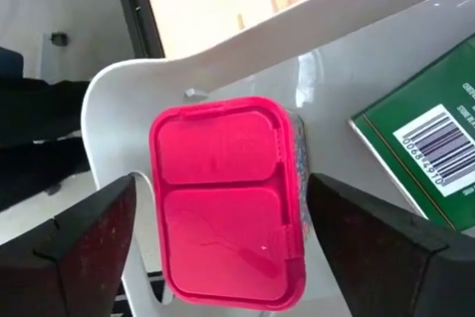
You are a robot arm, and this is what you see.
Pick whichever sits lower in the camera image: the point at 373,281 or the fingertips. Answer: The point at 373,281 is lower in the camera image.
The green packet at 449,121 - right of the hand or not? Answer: yes
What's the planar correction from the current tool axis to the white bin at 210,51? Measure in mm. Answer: Move the gripper 5 mm left and 43 mm up.
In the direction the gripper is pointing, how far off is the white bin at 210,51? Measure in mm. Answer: Around 43 mm forward.
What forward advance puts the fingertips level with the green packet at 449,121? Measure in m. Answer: Estimated 0.017 m.
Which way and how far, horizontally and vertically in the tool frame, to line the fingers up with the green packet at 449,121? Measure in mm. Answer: Go 82 mm right and 21 mm up.
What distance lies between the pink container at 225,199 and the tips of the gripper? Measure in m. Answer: 0.007 m, roughly.
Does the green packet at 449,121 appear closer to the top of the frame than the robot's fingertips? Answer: Yes.
